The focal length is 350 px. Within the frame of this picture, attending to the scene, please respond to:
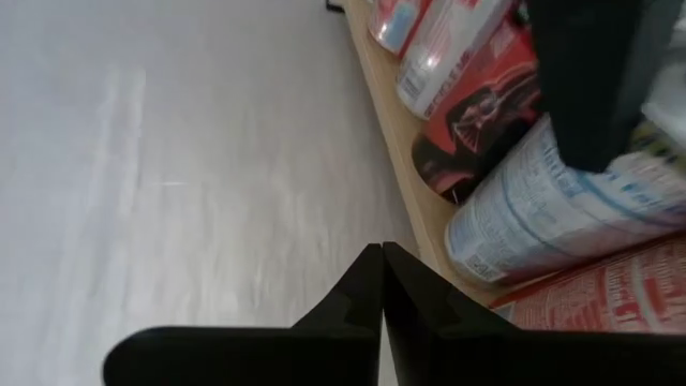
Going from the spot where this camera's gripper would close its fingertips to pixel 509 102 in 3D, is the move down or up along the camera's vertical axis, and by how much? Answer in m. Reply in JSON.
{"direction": "up", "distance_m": 0.063}

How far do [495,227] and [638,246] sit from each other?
0.162 ft

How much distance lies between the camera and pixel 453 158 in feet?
0.651

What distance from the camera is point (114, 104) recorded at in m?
0.244

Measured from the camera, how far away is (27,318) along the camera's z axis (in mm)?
169

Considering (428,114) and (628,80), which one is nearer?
(628,80)

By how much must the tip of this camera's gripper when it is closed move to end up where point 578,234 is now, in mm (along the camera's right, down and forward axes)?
(74, -5, 15)

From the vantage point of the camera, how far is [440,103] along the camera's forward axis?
0.211m

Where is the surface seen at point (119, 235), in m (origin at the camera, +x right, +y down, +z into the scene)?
(-0.133, 0.023, 0.202)

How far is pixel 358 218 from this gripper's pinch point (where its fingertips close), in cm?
14.9

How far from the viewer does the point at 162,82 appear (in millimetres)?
267

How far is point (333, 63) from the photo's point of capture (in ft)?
1.118

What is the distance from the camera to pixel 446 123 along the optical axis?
0.648ft

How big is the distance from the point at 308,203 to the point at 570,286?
16.6 centimetres

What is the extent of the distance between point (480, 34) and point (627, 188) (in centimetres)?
12.0

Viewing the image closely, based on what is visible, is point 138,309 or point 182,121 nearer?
point 138,309

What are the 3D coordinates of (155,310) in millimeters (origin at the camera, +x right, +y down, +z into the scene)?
(-104, 62, 188)

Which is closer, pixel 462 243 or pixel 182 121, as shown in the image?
pixel 462 243

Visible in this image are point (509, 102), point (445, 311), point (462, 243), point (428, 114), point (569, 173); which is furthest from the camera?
point (428, 114)

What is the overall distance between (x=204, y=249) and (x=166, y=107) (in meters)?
0.117

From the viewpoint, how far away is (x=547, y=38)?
0.291 feet

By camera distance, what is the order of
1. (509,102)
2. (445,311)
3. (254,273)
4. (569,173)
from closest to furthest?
(445,311)
(569,173)
(509,102)
(254,273)

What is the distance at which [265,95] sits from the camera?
29.2 cm

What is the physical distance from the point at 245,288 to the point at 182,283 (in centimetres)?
3.6

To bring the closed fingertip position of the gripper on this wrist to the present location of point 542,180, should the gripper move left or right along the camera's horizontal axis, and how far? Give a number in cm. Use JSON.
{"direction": "right", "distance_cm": 6.2}

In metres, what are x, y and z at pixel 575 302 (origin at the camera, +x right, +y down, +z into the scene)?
(0.090, 0.042, 0.134)

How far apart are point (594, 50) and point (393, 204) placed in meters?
0.199
